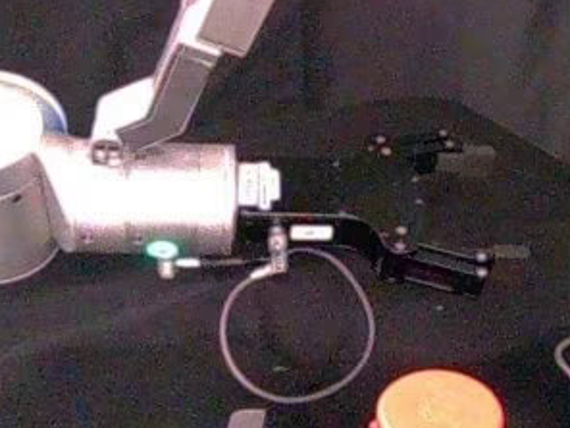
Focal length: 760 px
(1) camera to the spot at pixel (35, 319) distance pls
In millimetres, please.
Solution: roughly 513 mm
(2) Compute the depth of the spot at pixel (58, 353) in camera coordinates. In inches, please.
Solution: roughly 18.9 in
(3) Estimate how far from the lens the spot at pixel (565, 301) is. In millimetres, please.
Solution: roughly 502 mm
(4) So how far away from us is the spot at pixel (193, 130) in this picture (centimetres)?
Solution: roughly 81.6 cm
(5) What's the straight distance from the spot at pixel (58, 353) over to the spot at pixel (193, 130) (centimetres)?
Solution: roughly 37.9 cm
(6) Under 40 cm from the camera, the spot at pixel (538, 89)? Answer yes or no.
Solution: no
